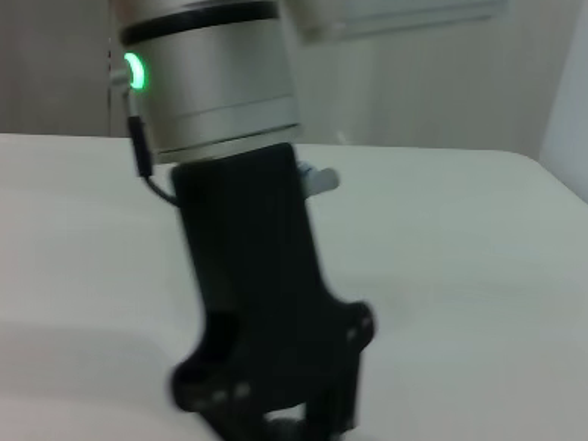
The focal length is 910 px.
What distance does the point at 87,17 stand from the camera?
1.786 meters

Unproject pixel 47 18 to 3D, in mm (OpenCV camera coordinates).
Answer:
(-463, -381, 1783)

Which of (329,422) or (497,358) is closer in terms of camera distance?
(329,422)

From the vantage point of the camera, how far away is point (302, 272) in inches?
12.67

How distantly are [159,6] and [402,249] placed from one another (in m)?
0.381

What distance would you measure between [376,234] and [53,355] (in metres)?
0.264

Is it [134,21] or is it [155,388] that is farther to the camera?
[155,388]

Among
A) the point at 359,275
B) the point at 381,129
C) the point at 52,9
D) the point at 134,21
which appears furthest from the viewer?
the point at 52,9

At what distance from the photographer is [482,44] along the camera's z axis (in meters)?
1.176

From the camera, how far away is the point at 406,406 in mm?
481

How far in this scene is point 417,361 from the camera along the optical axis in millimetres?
521

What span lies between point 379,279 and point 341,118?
3.381ft

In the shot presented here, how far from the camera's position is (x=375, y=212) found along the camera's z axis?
69.5cm

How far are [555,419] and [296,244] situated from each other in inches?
9.57

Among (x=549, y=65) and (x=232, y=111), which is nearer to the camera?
(x=232, y=111)

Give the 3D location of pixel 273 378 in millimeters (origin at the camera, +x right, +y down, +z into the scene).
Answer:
(-7, 55, 320)

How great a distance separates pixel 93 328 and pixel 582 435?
0.884 feet

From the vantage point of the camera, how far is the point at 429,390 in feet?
1.635

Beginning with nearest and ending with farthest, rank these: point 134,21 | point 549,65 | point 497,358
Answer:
point 134,21, point 497,358, point 549,65

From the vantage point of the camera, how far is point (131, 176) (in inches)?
27.09

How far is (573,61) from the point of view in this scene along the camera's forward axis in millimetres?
823

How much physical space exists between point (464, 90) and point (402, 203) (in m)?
0.544

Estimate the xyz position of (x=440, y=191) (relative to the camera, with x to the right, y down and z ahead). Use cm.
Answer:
(12.1, -2.4, 75.5)
